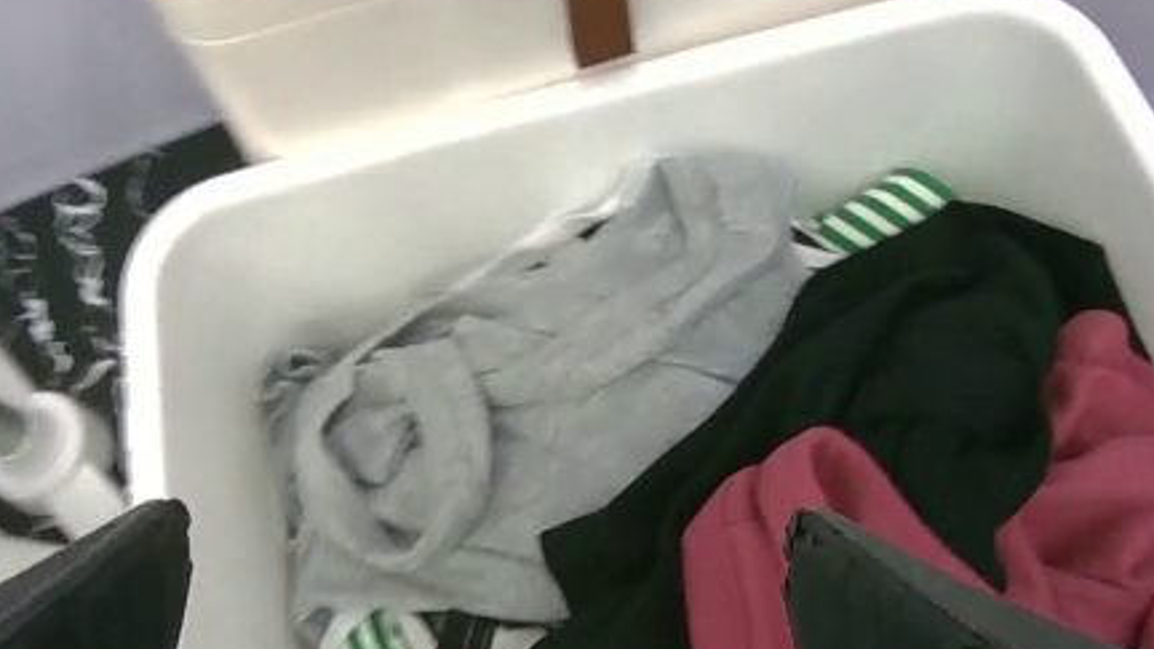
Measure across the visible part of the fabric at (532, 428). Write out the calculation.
Actual size ~ 21.1 cm
Opposite edges: (297, 552), (796, 290)
Apparent size = sqrt((796 - 297)**2 + (552 - 290)**2) = 564 px
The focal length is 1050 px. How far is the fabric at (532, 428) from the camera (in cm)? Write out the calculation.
Depth = focal length * actual size / apparent size = 1050 * 21.1 / 564 = 39.3 cm
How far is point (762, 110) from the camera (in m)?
0.373
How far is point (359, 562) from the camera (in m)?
0.385
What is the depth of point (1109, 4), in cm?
41.8
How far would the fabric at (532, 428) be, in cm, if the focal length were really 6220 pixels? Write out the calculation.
Depth = focal length * actual size / apparent size = 6220 * 21.1 / 564 = 232.7 cm
